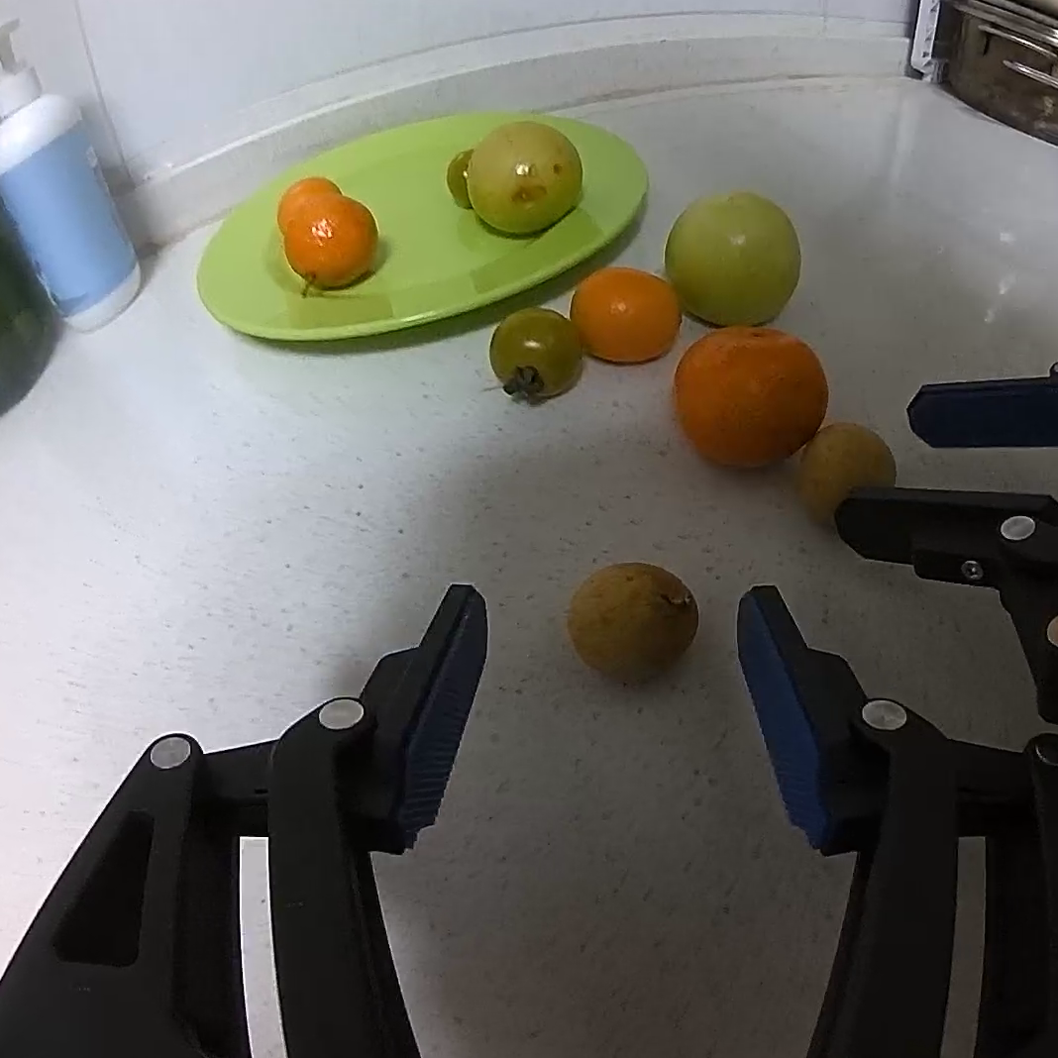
Wiping the photo from its right edge toward its left edge, which gets reached sooner, the yellow-green fruit at (525, 175) or the green apple-like fruit at (733, 258)?
The green apple-like fruit.
If the green apple-like fruit at (733, 258) started tipping sideways toward the yellow-green fruit at (525, 175), which side of the green apple-like fruit at (733, 258), right or left as the camera sees it, would need a brace?
Left.
